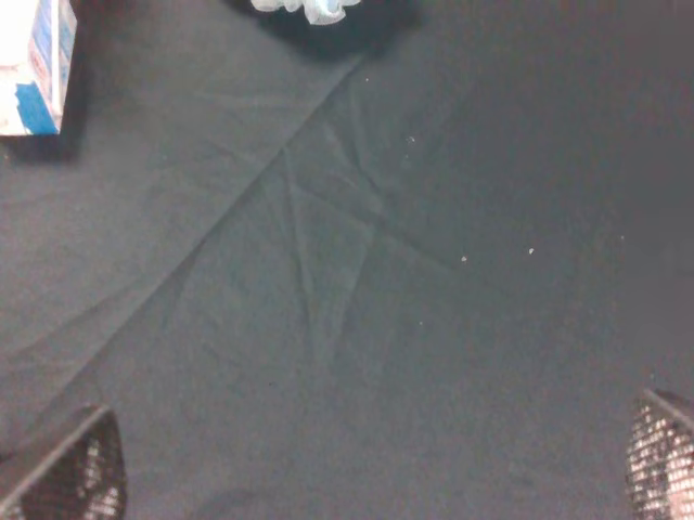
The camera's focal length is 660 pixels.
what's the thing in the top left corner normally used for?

it's a box, so it's normally used for holding or packaging things.

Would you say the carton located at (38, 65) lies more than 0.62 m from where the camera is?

No

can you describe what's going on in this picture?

a dark, wrinkled cloth fills most of the view, with a few tiny pale specks on it. part of a white box with blue and reddish markings is at the top left, and something pale and ruffled pokes in at the top edge. the textured tips of a gripper show in the two bottom corners.

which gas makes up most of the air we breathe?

nitrogen

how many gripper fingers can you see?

two

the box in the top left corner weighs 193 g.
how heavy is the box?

193 g

